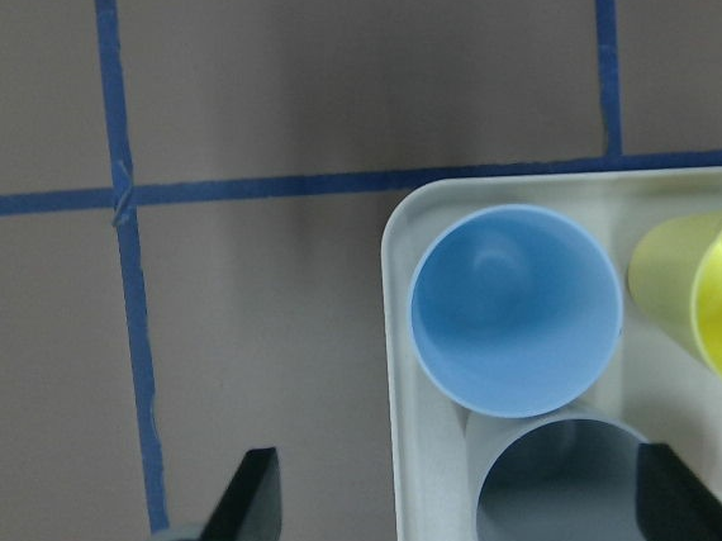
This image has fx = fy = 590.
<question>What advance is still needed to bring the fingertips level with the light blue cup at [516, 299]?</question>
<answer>I'd say 12.7 cm.</answer>
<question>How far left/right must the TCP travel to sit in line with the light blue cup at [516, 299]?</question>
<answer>3.8 cm to the right, roughly.</answer>
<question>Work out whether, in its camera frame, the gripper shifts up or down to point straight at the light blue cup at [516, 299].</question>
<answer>Up, in the image.</answer>
